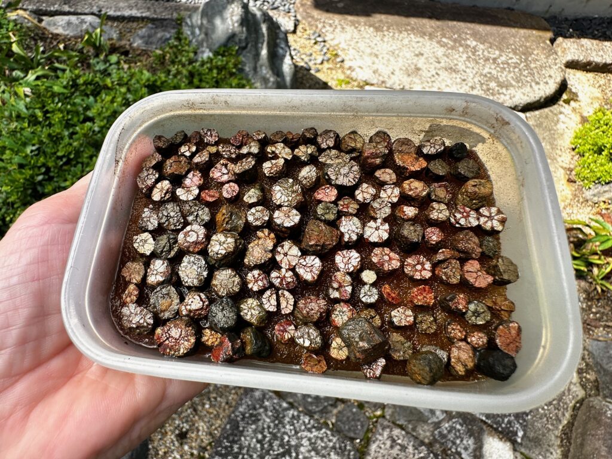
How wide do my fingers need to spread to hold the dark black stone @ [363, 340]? about 0.016 metres
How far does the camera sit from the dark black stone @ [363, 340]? about 0.158 metres
